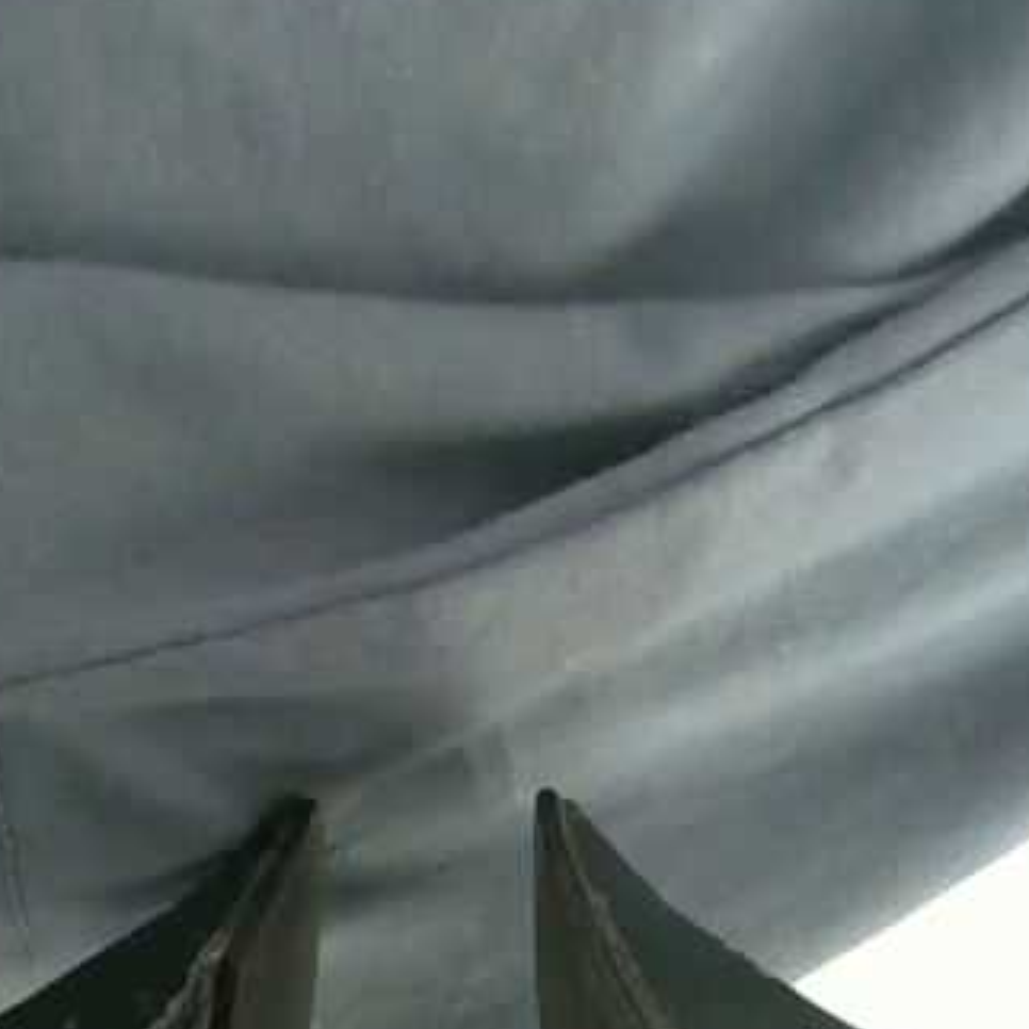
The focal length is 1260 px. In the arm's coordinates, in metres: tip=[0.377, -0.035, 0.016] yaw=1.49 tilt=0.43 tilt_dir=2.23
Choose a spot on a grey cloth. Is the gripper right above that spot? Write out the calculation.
Grey cloth: at (784, 381)
Where the gripper would land: (409, 817)
Gap right in the image ≈ 0.033 m
Gap up in the image ≈ 0.056 m
Image right, in the arm's axes = (cos(yaw), sin(yaw)) = (cos(1.49), sin(1.49)) = (0.081, 0.997)
Image up, in the arm's axes = (-sin(yaw), cos(yaw)) = (-0.997, 0.081)
Move = gap right × image right + gap up × image up = 0.033 × (0.081, 0.997) + 0.056 × (-0.997, 0.081) = (-0.053, 0.037) m
New position = tip + move = (0.377, -0.035) + (-0.053, 0.037) = (0.324, 0.002) m
Distance to move = √((-0.053)² + 0.037²) = 0.065 m
Lined up (within 0.02 m)? 0.065 ≥ 0.02, so no
